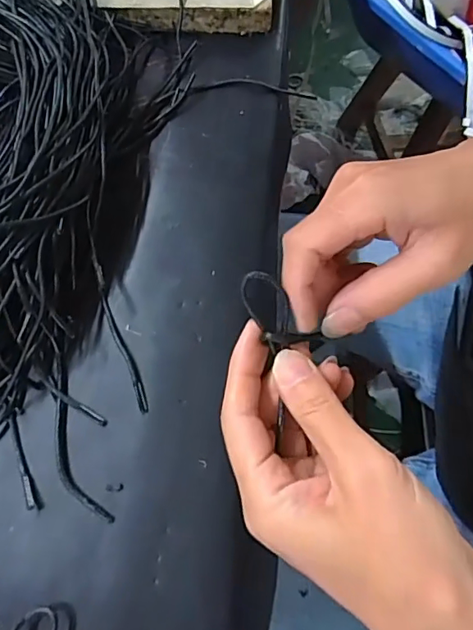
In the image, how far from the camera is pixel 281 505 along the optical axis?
0.208m

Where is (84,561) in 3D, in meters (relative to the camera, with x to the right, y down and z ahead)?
(-0.074, 0.111, 0.266)

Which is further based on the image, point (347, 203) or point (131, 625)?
point (131, 625)

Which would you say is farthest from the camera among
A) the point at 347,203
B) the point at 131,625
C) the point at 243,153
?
the point at 243,153

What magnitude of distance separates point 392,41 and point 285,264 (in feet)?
1.808

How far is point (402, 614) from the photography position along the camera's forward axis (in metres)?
0.190

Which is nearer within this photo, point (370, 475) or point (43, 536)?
point (370, 475)

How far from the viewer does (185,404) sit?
286mm

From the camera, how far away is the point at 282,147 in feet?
1.145

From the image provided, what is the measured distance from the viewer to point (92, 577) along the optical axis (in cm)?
26.5

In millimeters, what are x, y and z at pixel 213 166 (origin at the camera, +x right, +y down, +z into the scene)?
(-16, -104, 330)

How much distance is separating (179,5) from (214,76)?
64 millimetres

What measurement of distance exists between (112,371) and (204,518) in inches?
3.39

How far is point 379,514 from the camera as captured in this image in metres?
0.192

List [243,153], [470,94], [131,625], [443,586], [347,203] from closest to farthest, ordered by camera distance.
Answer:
[443,586]
[347,203]
[131,625]
[243,153]
[470,94]

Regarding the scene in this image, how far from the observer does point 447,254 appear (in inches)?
8.54

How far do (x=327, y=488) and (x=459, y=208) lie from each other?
12.4cm

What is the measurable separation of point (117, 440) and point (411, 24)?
0.498m

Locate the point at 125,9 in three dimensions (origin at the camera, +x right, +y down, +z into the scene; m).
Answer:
(-0.087, -0.238, 0.341)

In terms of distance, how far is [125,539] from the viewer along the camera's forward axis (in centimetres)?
26.9

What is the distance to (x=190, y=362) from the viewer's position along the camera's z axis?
11.46 inches

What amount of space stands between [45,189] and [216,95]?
151mm
